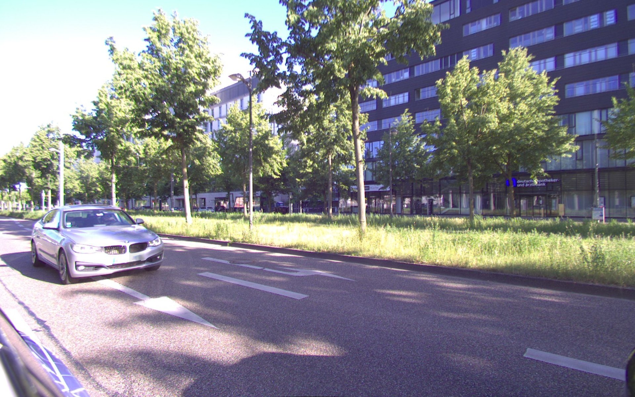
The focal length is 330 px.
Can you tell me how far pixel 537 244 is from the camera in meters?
6.98

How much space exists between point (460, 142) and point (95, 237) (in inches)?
702

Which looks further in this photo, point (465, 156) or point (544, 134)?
point (544, 134)

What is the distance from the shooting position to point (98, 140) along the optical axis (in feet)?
74.9

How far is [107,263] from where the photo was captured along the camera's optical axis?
641 cm

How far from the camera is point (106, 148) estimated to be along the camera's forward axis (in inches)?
938

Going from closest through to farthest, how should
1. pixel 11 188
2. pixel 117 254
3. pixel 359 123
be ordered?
pixel 117 254
pixel 359 123
pixel 11 188

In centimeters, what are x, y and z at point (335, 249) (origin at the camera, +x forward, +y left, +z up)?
(889, -62, -136)

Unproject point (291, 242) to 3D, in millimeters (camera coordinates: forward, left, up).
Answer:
(10096, 633, -1335)

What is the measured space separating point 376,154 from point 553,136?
110 feet

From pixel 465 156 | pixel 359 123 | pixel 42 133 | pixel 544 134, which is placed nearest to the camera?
pixel 359 123

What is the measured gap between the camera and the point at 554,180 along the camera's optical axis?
1394 inches

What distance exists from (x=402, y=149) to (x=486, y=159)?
8455 mm

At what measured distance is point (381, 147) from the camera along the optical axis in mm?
33149

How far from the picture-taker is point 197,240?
12870 millimetres

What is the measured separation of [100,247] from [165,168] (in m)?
40.9

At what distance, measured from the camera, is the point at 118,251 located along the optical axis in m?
6.72

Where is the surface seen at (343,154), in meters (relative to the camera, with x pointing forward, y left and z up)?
(24.43, -2.27, 3.06)

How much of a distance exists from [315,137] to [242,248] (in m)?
15.7

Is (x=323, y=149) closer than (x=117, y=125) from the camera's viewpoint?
No

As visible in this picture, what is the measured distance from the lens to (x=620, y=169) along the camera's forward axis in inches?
1277

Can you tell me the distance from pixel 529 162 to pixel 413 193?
72.2 ft

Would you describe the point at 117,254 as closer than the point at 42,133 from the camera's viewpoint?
Yes
